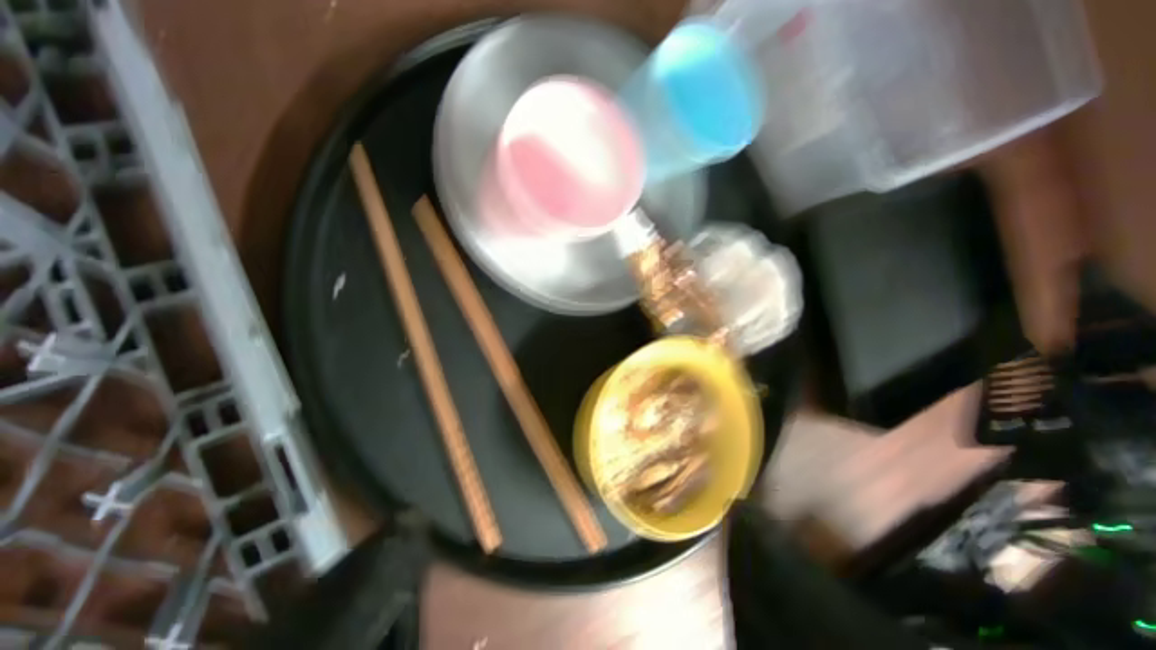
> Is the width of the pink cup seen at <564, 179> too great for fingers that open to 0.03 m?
Yep
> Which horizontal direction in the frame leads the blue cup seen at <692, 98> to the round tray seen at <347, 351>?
Left
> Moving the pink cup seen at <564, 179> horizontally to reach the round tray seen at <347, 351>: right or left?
Left
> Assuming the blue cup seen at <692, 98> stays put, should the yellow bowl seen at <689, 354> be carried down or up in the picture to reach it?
Up
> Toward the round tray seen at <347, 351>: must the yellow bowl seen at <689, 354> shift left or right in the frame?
Left
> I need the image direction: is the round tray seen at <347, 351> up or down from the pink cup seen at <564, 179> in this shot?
Down
